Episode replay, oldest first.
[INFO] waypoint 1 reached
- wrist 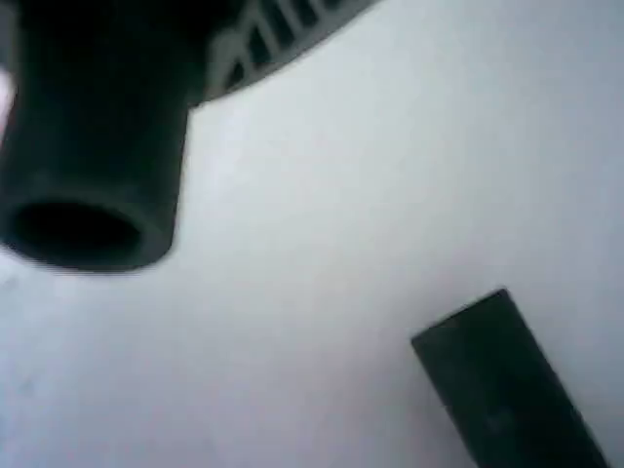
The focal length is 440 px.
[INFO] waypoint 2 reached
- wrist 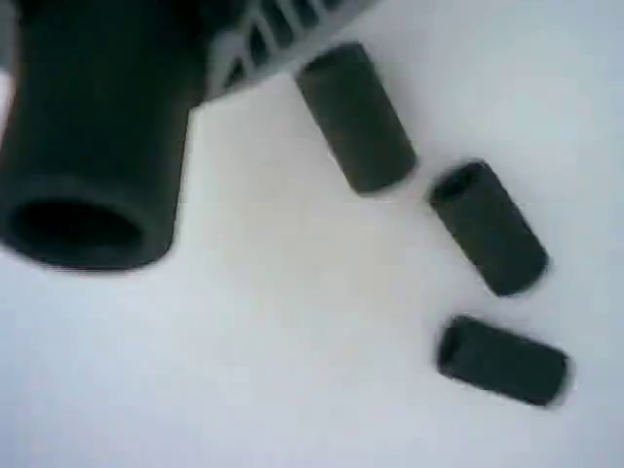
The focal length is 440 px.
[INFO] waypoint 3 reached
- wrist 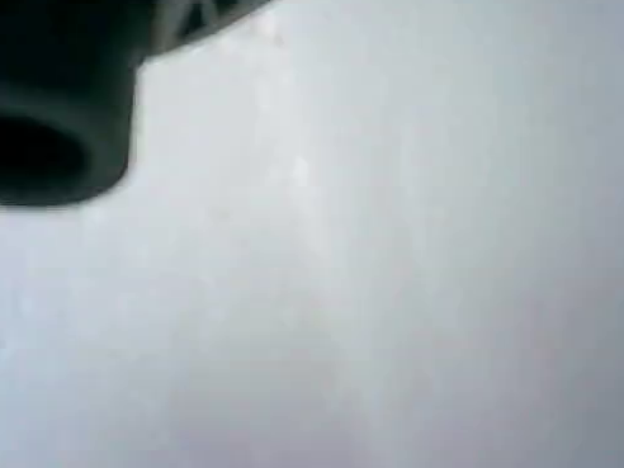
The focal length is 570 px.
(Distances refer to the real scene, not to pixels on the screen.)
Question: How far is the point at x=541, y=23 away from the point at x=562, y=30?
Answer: 0.7 cm.

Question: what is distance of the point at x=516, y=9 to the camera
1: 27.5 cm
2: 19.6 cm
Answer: 2

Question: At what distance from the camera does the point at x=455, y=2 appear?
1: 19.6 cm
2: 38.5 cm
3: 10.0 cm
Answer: 1

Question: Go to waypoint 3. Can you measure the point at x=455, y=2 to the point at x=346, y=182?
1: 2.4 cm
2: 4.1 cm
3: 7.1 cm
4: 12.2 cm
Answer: 3

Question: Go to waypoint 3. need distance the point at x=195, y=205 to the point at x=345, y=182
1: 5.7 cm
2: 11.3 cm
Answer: 1

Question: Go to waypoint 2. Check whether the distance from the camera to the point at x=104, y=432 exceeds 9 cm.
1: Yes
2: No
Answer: 1

